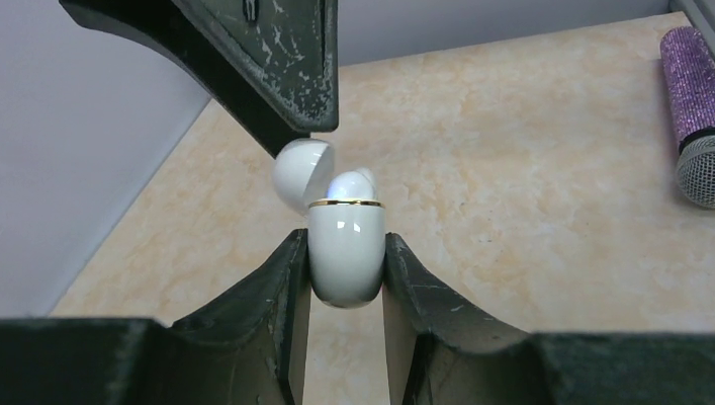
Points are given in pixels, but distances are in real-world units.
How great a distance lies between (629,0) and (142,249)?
0.73 metres

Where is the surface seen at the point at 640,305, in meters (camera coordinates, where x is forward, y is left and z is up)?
(0.317, -0.201, -0.073)

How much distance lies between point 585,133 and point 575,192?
85mm

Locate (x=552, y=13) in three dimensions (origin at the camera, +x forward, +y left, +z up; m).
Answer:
(0.641, -0.288, 0.279)

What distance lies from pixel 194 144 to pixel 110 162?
12.2 cm

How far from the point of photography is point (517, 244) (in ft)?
1.25

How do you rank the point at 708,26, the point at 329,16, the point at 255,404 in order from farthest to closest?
the point at 708,26
the point at 329,16
the point at 255,404

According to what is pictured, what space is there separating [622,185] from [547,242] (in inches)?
3.55

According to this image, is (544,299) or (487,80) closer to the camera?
(544,299)

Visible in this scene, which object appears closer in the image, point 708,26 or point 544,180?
point 544,180

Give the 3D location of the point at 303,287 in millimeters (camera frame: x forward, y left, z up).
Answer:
(114, 14, -22)

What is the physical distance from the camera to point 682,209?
0.36m

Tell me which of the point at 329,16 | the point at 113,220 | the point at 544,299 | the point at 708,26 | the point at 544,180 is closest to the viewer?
the point at 329,16

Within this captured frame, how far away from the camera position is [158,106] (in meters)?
0.70

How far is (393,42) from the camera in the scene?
0.72 m

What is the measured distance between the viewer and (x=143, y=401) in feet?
0.12

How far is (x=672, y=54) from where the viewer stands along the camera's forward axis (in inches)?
17.54

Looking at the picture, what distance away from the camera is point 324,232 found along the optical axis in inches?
4.65

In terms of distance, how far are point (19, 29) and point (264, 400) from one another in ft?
2.06

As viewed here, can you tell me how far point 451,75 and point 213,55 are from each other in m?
0.47

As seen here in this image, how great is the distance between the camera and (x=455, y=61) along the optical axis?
617mm

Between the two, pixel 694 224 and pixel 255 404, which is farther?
pixel 694 224

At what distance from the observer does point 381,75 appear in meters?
0.65
